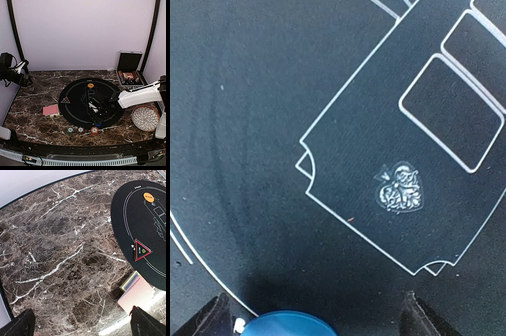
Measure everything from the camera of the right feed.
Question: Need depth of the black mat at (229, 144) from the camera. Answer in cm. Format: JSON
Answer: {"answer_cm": 10.0}

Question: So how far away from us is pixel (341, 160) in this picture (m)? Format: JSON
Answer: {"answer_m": 0.104}

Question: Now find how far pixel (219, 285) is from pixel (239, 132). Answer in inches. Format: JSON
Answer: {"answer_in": 2.6}

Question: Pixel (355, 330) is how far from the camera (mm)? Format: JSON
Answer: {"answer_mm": 105}

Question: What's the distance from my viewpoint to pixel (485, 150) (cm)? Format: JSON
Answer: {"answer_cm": 10.9}

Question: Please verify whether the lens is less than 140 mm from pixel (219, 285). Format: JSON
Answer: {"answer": true}

